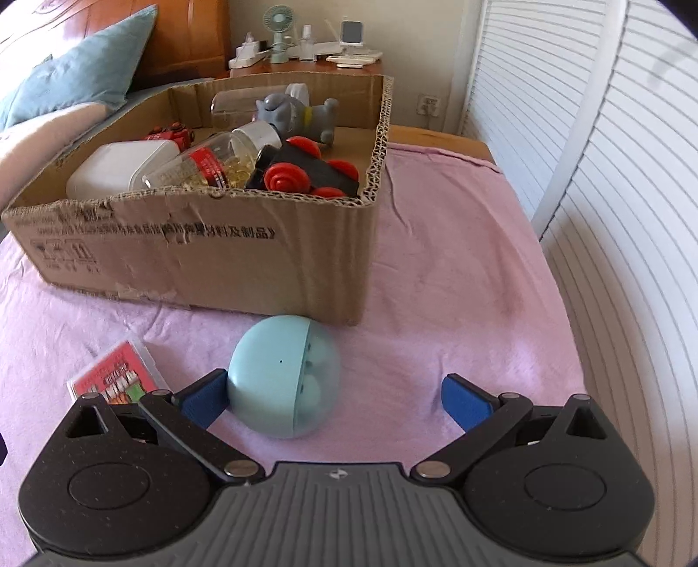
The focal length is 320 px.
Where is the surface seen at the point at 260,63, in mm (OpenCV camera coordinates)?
(-248, -760, 827)

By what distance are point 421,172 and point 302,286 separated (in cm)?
19.5

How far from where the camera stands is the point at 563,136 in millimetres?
431

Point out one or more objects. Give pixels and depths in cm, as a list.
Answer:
- light blue ball (285, 376): 13.1 cm

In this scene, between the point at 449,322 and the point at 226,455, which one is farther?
the point at 449,322

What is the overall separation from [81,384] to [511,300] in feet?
0.848

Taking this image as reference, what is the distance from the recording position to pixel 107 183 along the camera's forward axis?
17.6 cm

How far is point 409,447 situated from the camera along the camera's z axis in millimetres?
133

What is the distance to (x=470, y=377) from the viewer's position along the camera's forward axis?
153mm

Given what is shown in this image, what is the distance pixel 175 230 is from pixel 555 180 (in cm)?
55.7

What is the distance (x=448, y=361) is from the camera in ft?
0.523

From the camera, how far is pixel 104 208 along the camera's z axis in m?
0.118

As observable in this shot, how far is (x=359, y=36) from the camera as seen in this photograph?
0.719 meters

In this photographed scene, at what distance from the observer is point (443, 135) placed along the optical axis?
1.110 ft

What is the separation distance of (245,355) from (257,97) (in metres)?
0.253

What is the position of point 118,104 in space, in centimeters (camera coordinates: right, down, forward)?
(-65.1, -57.8, 67.0)

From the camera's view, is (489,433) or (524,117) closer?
(489,433)

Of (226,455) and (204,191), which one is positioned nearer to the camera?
(226,455)
